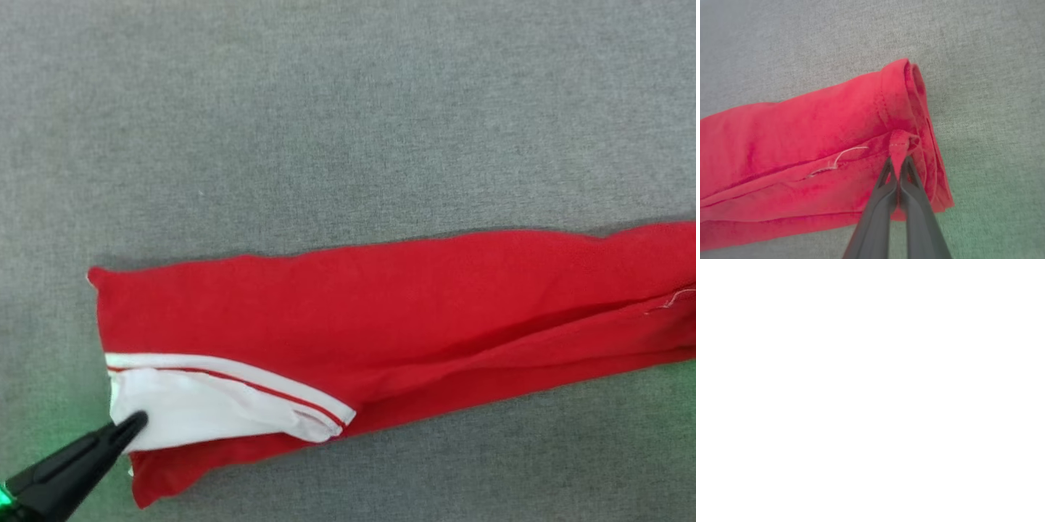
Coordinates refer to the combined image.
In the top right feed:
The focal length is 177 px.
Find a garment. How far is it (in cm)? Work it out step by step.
Pixel: (774, 143)
Edge pixels: (788, 99), (810, 232)
Size in the image = √((810 − 788)² + (232 − 99)²) = 135 px
Physical size ≈ 9.5 cm
Distance = focal length × physical size / size in the image = 177 × 9.5 / 135 = 12.5 cm
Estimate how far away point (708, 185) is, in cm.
13.1
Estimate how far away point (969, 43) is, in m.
0.123
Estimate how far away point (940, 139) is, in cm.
11.6
